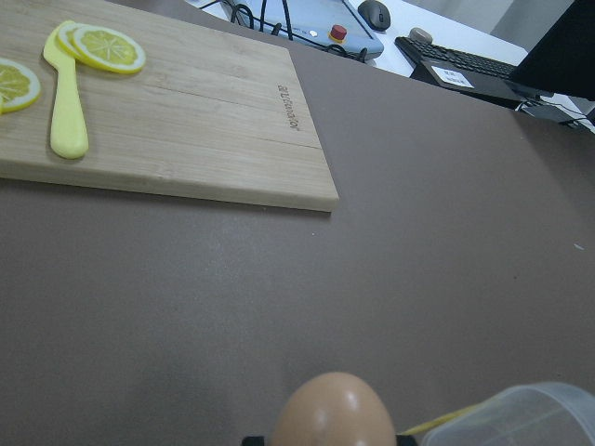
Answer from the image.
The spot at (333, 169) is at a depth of 16.3 in.
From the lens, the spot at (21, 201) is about 10.6 in away.
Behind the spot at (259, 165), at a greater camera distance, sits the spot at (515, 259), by 3.2 in.
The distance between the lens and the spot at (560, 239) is 19.5 in.
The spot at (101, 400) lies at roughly 8.5 in from the camera.
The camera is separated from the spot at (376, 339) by 12.0 in.
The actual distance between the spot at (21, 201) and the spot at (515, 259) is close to 16.8 in.
